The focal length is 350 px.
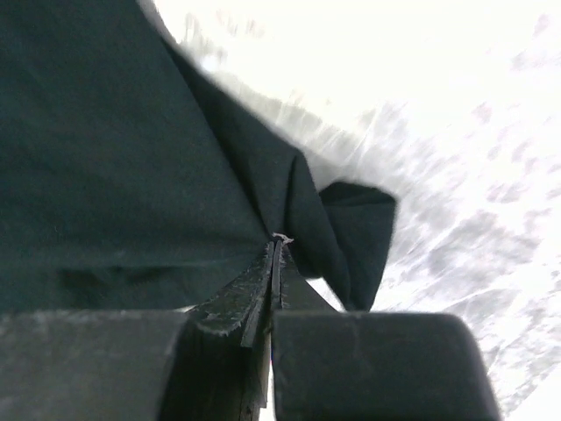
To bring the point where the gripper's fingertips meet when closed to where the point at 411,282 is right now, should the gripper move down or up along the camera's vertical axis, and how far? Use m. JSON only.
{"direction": "down", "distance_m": 0.033}

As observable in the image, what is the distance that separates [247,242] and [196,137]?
0.216ft

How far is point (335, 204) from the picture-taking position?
8.14 inches

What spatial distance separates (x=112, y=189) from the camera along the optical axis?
0.621 feet

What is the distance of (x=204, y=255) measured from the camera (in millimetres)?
202

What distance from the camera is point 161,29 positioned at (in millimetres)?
172

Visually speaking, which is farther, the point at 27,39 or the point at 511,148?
the point at 511,148

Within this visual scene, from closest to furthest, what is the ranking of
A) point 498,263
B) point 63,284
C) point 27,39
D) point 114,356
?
point 114,356
point 27,39
point 63,284
point 498,263

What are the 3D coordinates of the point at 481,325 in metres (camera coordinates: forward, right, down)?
(0.257, 0.146, 0.088)

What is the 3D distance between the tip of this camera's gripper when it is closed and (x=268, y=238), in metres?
0.054

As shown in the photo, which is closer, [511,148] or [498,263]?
[511,148]

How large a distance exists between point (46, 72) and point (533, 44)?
0.261 metres

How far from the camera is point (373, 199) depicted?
0.210 m

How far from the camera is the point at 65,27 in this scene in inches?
6.44

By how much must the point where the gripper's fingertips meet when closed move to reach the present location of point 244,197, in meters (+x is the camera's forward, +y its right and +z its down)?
(0.049, -0.019, -0.025)

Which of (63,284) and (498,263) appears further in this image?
(498,263)

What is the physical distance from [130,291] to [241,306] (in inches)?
6.12

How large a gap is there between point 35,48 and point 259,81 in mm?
109

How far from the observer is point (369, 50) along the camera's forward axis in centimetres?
18.4

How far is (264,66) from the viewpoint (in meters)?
0.182

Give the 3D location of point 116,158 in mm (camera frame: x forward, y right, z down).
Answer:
(186, -93, -27)

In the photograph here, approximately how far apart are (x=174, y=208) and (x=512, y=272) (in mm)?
233

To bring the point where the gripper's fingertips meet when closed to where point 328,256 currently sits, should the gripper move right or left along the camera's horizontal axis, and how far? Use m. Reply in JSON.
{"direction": "right", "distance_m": 0.029}

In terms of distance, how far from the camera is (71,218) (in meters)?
0.190

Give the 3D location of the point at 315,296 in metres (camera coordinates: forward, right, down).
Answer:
(0.089, 0.007, 0.023)

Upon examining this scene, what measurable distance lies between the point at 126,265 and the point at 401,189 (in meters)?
0.171

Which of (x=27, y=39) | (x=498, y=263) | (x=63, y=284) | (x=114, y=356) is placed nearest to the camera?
(x=114, y=356)
